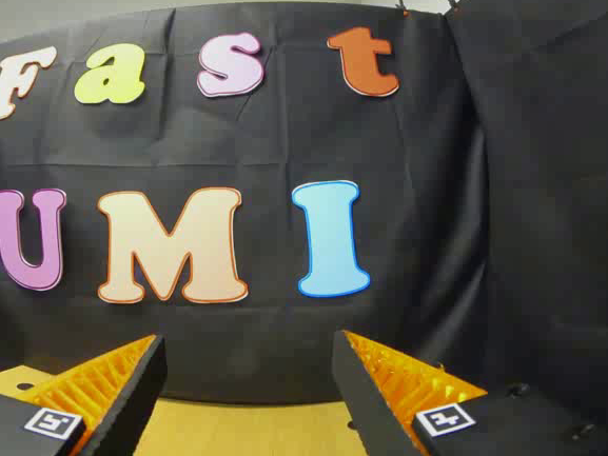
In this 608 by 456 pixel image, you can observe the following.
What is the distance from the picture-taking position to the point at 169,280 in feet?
2.444

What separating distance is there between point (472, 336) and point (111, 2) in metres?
3.167

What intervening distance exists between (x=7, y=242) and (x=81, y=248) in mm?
247

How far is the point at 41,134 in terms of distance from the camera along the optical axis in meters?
0.709

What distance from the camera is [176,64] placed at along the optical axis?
32.34 inches

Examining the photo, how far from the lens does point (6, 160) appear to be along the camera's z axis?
2.215 ft

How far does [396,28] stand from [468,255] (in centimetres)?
84.8

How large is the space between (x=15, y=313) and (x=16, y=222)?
29.5cm

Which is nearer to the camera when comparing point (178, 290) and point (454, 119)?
point (178, 290)

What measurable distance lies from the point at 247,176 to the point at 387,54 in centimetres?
62.8

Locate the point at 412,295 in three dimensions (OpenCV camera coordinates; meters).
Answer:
(0.289, 0.205, 0.851)

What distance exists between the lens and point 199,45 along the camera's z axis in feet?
2.750

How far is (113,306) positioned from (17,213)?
0.398 meters

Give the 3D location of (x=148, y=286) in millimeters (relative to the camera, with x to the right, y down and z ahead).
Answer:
(-363, 169, 734)

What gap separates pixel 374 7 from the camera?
3.056 ft

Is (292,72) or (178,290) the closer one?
(178,290)

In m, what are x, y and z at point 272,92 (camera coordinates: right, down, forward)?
(-0.078, -0.419, 0.852)

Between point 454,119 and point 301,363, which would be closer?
point 301,363

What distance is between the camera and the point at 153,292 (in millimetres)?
736

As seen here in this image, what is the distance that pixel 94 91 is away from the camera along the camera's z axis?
2.501 feet

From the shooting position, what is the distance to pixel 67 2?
1.565m
